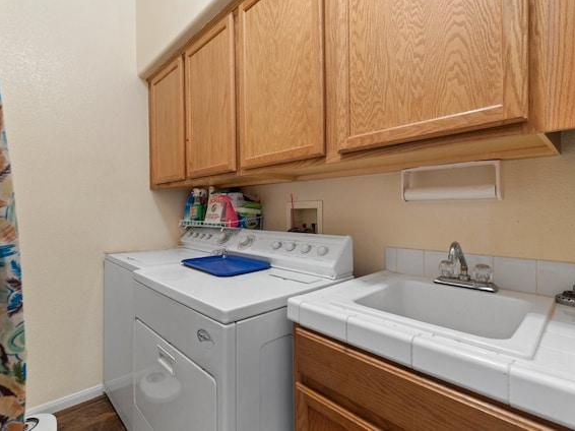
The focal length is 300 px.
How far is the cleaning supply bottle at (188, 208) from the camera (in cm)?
226.2
